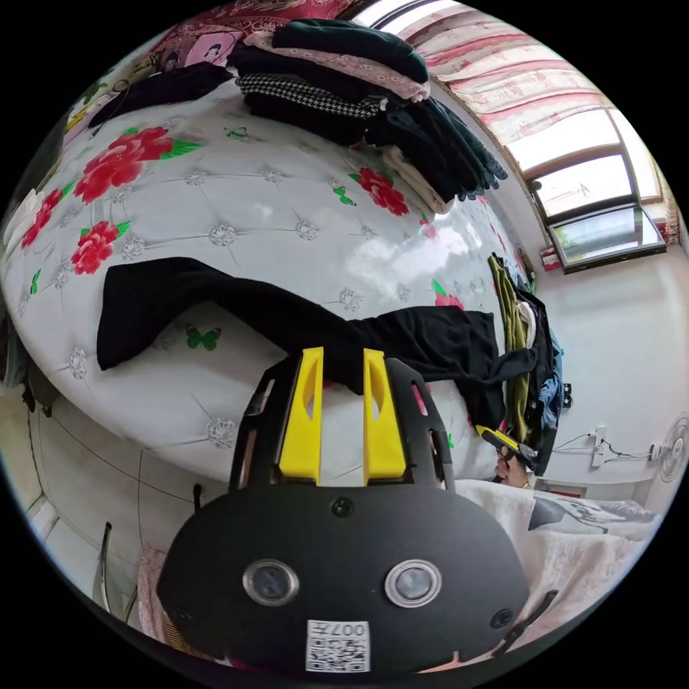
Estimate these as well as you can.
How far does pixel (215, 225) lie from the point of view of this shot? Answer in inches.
About 7.5 in
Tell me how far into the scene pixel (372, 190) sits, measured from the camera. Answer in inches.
About 13.8 in
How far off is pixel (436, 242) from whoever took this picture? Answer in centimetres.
About 44.9 cm
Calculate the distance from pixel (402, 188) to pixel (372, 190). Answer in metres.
About 0.136 m
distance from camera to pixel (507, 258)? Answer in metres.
About 0.974 m
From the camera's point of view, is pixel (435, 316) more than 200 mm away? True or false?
True
